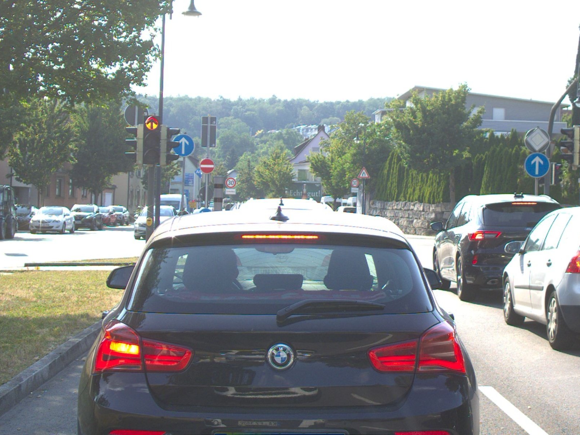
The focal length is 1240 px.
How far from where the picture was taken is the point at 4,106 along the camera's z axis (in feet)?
52.1

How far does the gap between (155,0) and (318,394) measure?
12.5 m

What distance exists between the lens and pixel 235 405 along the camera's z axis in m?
4.88

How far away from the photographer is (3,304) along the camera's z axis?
16.4 meters

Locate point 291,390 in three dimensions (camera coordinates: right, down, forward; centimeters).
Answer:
(1, 68, 487)

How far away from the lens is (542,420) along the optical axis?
8.78 metres

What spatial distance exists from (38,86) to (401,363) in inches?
465

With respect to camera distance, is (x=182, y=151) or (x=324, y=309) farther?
(x=182, y=151)

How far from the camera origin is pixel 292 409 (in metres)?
4.83

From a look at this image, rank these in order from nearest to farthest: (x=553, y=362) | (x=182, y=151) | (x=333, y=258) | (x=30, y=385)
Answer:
1. (x=333, y=258)
2. (x=30, y=385)
3. (x=553, y=362)
4. (x=182, y=151)

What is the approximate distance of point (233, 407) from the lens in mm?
4791

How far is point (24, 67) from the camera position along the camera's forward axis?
16853mm

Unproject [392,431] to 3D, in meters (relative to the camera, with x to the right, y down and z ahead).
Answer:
(0.40, 0.83, 4.85)

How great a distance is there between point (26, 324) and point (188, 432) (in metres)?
9.16

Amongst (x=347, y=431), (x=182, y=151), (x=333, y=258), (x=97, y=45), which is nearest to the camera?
(x=347, y=431)

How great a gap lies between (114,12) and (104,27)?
1708 millimetres

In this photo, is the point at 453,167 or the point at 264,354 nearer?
the point at 264,354

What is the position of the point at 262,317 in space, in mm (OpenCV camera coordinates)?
(-111, 404, 5036)

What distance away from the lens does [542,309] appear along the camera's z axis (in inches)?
538

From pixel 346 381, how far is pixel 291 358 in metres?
0.28

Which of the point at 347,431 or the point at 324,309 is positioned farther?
the point at 324,309

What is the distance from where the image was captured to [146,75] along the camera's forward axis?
667 inches

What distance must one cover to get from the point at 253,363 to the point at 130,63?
12535 millimetres
